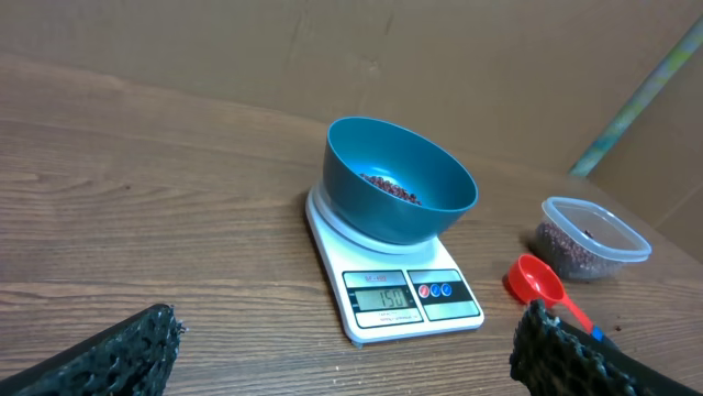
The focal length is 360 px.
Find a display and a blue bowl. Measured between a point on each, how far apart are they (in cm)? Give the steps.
Display: at (379, 298), depth ≈ 31.9 cm
Blue bowl: at (375, 149), depth ≈ 44.1 cm
Offset in the image plane ≈ 15.1 cm
Depth offset = 44.1 - 31.9 = 12.2 cm
Straight-line distance = √(offset in the image plane² + depth offset²) = √(15.1² + 12.2²) = 19.4 cm
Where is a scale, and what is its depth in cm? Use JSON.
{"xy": [403, 295], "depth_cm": 33.3}
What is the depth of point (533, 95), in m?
0.777
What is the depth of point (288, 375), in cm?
25.1
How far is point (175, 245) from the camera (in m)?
0.306
